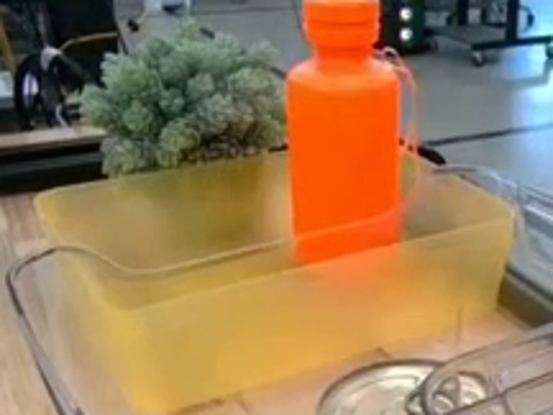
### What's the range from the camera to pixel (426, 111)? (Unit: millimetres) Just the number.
4087

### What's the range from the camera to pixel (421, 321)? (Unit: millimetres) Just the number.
486

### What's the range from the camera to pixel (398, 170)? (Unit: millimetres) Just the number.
558

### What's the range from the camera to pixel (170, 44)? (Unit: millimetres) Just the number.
612

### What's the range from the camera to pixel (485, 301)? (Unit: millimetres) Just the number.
500

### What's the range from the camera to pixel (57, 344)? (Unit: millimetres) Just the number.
517

